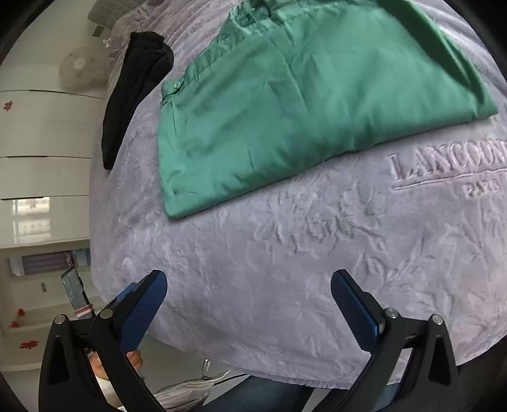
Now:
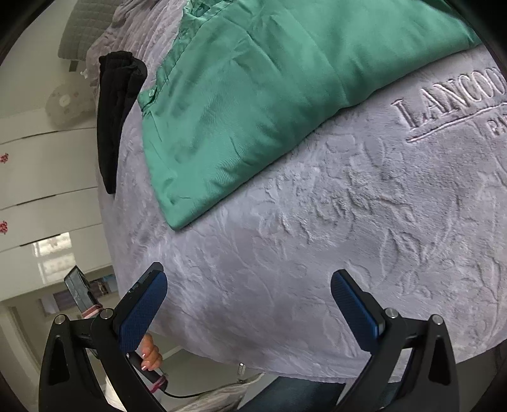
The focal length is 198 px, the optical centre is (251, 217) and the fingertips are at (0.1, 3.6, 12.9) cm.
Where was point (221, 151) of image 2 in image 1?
[237, 160]
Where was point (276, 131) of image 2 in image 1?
[291, 157]
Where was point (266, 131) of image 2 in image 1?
[282, 154]
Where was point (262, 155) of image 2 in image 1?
[273, 173]
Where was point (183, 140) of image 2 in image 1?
[200, 139]
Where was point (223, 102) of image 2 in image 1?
[248, 118]
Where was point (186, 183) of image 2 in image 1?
[194, 179]
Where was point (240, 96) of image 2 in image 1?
[266, 118]
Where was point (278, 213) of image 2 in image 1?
[274, 223]
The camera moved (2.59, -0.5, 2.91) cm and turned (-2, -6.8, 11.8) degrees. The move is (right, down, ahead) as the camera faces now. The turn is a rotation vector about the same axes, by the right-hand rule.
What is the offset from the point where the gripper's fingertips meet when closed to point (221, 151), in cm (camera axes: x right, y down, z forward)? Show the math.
Same point in image 1: (237, 160)
Lens distortion: small
With the camera's turn undone = (237, 160) rotated by (2, 6.8, -11.8) degrees = (248, 154)
Disparity in x = 248 - 221 = 27 px
Pixels from centre = 248 - 251 = -3 px
Depth = (focal length * move right - pixels from centre * move ahead) / disparity = (198 * 2.59 - (-3) * 2.91) / 27 = (512.82 - (-8.73)) / 27 = 521.55 / 27 = 19.3 cm
Right of the camera: about -3.0 cm
Down from the camera: about -6.7 cm
Offset = (right, down, depth) - fingertips = (-3.0, -6.7, 19.3) - (0.1, 3.6, 12.9) = (-3.1, -10.3, 6.4) cm
Is that point where the fingertips would close? no
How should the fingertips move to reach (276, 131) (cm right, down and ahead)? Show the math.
Same point in image 1: (291, 157)
Lens distortion: small
With the camera's turn undone = (291, 157) rotated by (2, 6.8, -11.8) degrees = (302, 138)
Disparity in x = 302 - 276 = 26 px
Pixels from centre = 302 - 251 = 51 px
Depth = (focal length * move right - pixels from centre * move ahead) / disparity = (198 * 2.59 - 51 * 2.91) / 26 = (512.82 - 148.41) / 26 = 364.41 / 26 = 14.0 cm
Right of the camera: about 2.0 cm
Down from the camera: about -6.5 cm
Offset = (right, down, depth) - fingertips = (2.0, -6.5, 14.0) - (0.1, 3.6, 12.9) = (1.9, -10.1, 1.1) cm
Is that point where the fingertips would close? no
